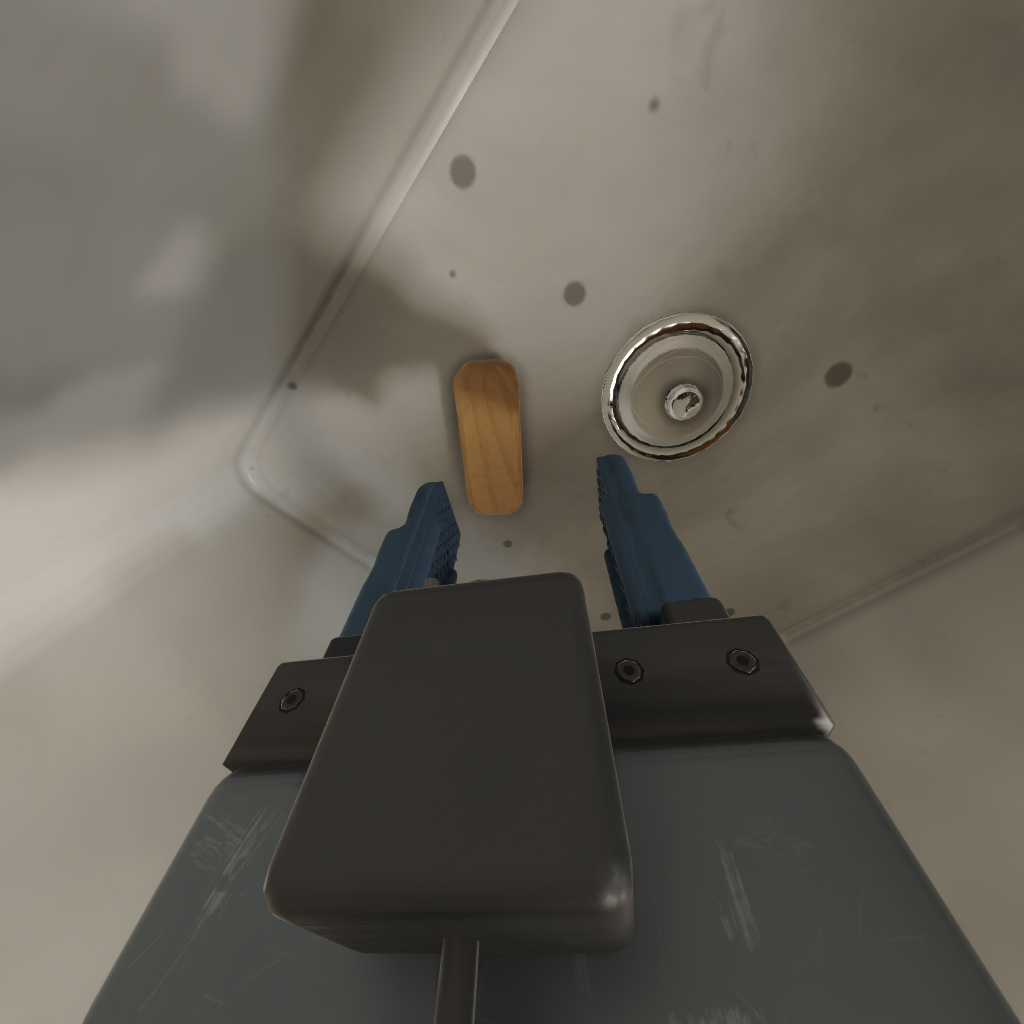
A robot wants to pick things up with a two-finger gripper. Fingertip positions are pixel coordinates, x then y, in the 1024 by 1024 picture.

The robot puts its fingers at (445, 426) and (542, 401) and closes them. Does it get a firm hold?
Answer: Yes

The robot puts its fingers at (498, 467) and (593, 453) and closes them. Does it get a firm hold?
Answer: No

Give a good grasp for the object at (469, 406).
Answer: [[450, 432], [538, 430]]

